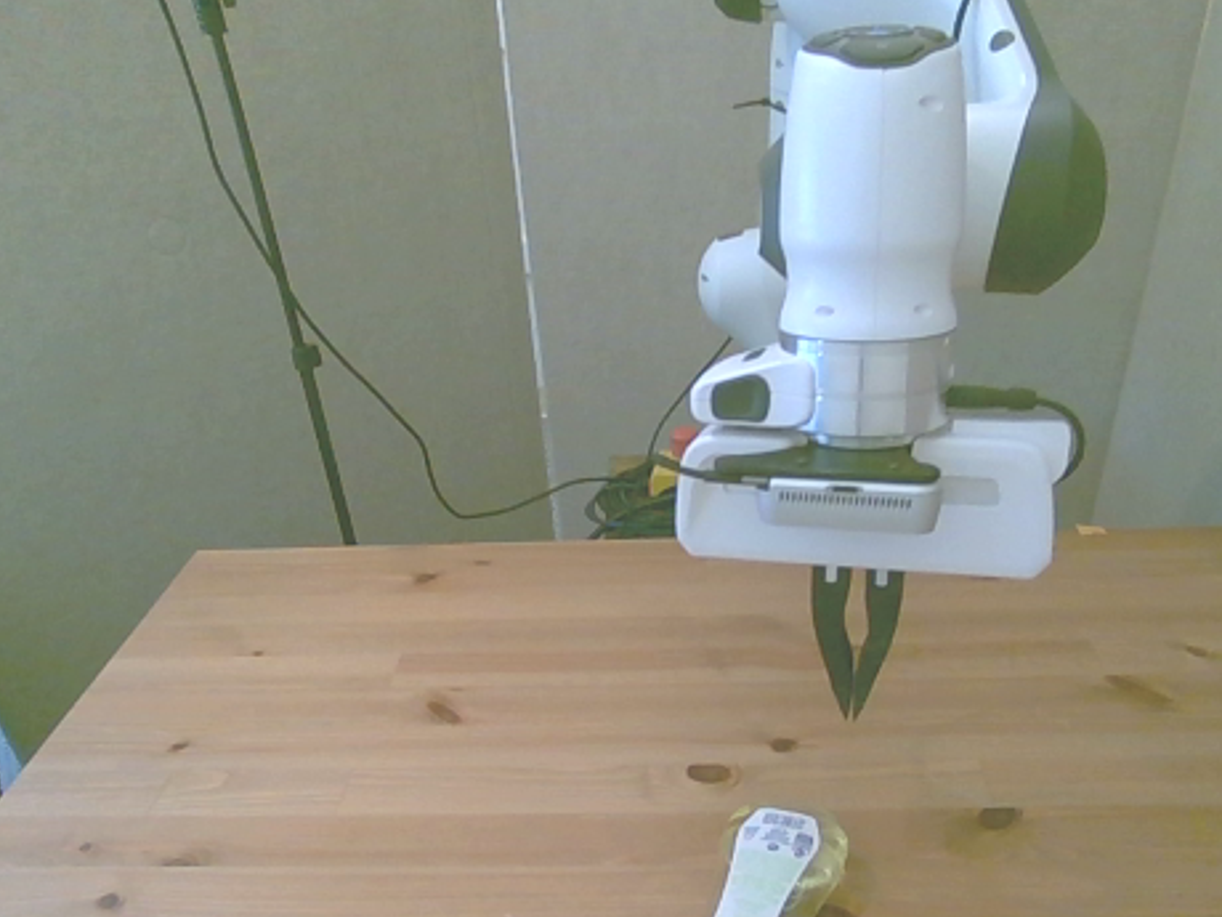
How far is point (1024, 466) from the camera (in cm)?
51.1
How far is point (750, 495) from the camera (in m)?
0.56
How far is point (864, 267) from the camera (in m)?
0.47
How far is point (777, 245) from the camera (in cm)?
53.6
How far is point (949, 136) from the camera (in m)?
0.46
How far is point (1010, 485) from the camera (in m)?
0.52
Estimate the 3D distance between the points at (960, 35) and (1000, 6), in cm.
2.7
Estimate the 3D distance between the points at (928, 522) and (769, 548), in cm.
8.5
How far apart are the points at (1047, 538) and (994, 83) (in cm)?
26.6
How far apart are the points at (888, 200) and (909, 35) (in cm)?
7.0
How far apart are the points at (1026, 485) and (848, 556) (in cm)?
9.6
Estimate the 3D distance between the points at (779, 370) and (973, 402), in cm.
9.9
